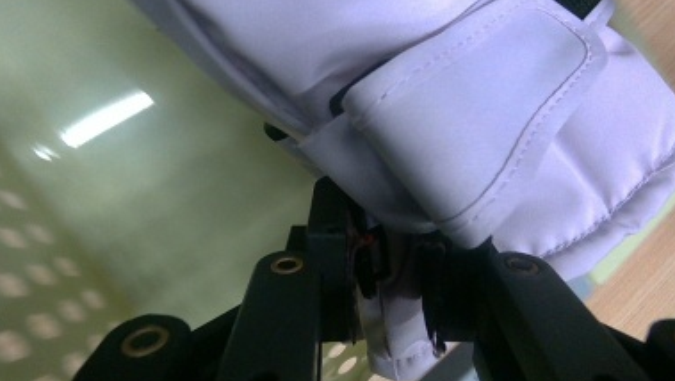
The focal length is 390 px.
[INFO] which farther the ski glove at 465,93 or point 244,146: point 244,146
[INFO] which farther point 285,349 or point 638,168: point 638,168
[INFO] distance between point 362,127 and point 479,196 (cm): 3
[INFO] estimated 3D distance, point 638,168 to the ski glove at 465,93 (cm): 9
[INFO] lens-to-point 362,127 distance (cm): 7
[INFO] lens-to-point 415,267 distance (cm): 9
